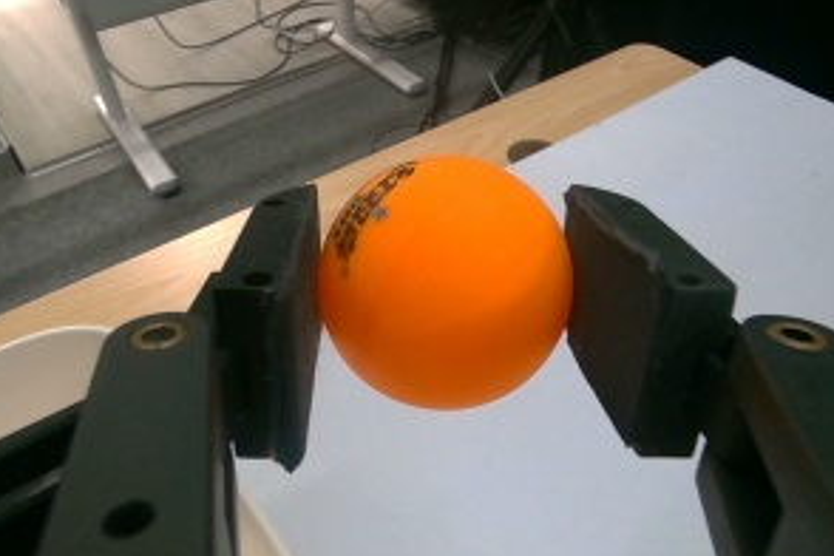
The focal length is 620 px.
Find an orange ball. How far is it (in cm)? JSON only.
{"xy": [446, 279], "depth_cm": 9.9}
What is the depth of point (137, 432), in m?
0.06
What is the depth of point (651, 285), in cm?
8.4
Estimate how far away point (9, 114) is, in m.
1.79
